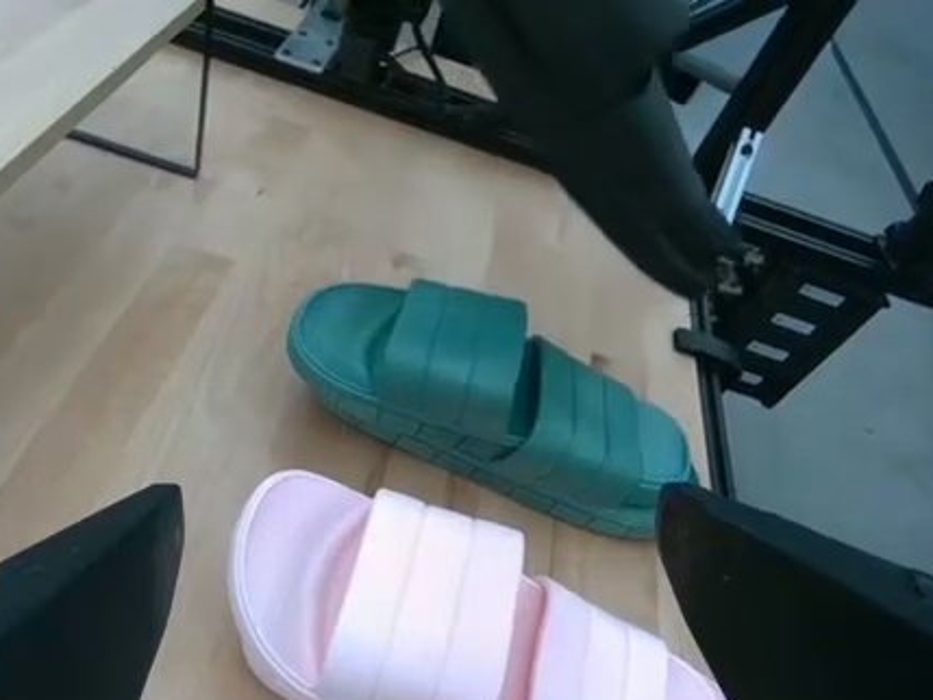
- Please give the horizontal and the vertical move that line up the jaws with the pink slide seen at (438, 653). (in cm) No need to be exact.
- 2cm to the right, then 14cm down
- Would moving the gripper 7.1cm in its pointing direction leave it still before the pink slide seen at (438, 653)?
- Yes
